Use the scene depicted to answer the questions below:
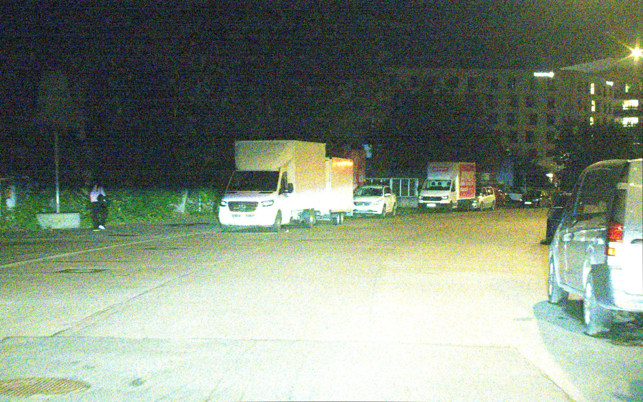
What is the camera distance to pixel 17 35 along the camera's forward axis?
3658 cm

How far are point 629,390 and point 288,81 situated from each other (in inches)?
1481

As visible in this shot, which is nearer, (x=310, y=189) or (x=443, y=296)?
(x=443, y=296)

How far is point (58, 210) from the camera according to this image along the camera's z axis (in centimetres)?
3886

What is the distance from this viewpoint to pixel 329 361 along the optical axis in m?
10.4

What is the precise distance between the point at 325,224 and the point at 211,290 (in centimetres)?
2562

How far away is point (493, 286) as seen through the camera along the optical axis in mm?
19416

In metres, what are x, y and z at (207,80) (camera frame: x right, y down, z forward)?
(-4.14, -4.28, 42.60)

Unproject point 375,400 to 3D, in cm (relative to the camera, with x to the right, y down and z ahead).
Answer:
(42, 152, 862)

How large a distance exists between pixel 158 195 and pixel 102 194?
278 inches

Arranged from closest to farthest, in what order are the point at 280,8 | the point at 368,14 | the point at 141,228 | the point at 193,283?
the point at 193,283 → the point at 141,228 → the point at 280,8 → the point at 368,14

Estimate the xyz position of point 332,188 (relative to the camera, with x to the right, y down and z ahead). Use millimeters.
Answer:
(497, -340, 43770)

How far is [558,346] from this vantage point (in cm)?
1205

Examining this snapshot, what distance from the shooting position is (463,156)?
79624 mm

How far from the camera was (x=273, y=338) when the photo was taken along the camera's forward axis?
39.7ft

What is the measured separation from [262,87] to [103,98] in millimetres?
6448

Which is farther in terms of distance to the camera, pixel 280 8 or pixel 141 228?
pixel 280 8

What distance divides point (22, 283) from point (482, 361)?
10.6 meters

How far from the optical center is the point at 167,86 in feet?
155

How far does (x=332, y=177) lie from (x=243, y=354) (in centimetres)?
3304

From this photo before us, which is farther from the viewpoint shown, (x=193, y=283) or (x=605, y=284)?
(x=193, y=283)

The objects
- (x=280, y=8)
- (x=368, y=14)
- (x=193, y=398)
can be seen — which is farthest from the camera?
(x=368, y=14)

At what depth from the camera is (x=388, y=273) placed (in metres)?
21.8
